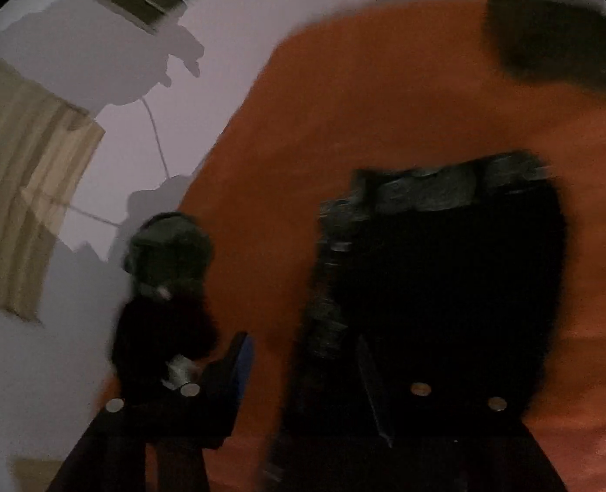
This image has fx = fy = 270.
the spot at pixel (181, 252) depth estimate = 18.7 in
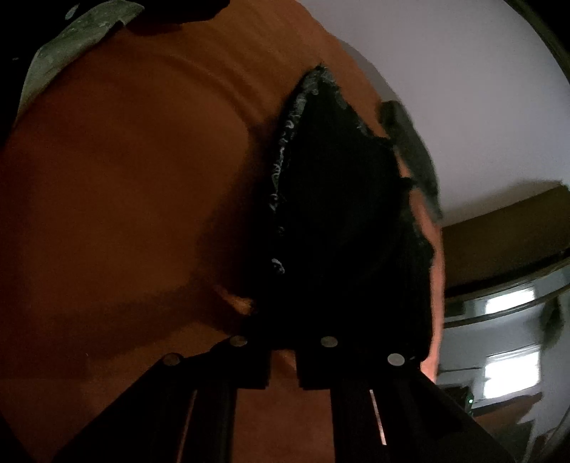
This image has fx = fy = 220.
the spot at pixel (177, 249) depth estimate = 4.4 in
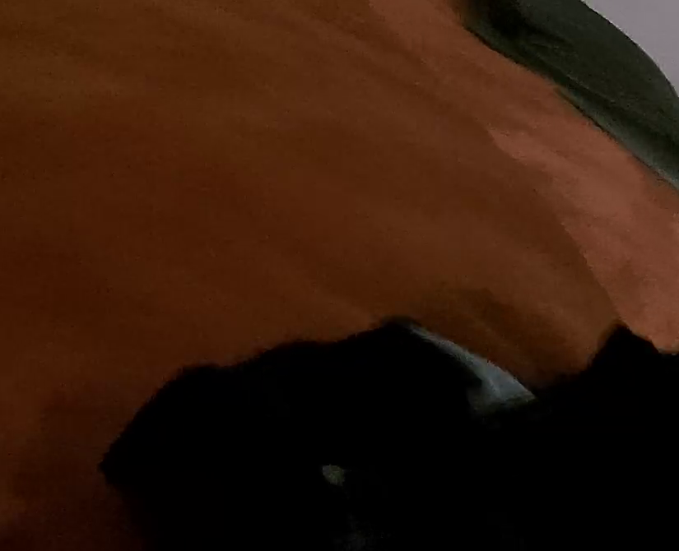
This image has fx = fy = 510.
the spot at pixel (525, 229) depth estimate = 11.8 in
